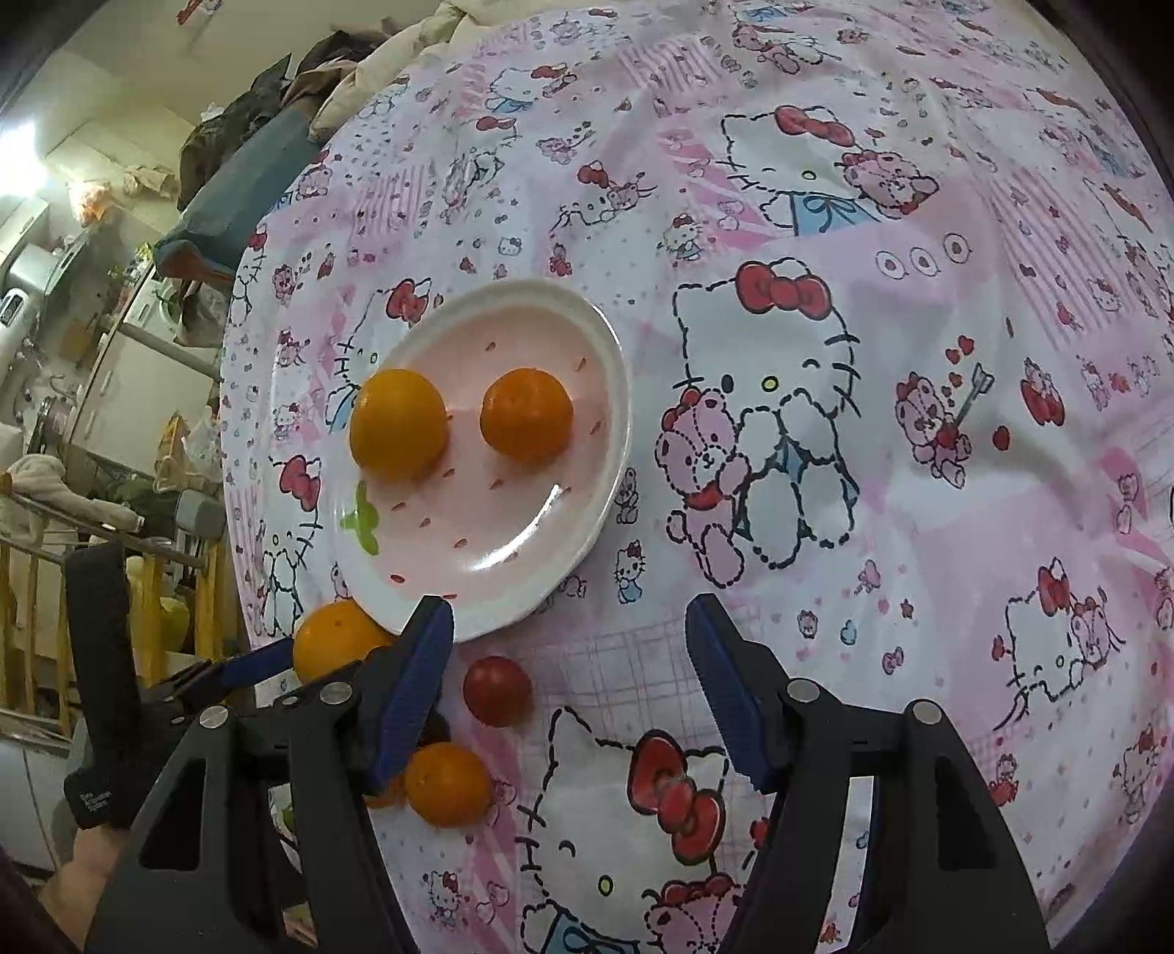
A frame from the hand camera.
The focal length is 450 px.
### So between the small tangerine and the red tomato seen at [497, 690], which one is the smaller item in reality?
red tomato

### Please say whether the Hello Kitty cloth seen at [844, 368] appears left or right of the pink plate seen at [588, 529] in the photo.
right

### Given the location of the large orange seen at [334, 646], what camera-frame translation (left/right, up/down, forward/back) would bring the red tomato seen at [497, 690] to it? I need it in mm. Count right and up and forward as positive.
(-89, 3, 25)

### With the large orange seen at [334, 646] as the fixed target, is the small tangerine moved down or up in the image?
down

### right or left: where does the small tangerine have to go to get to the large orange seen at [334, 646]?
left

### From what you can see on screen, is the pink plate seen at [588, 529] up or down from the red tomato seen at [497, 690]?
up

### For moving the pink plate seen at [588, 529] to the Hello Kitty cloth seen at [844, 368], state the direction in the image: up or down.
up

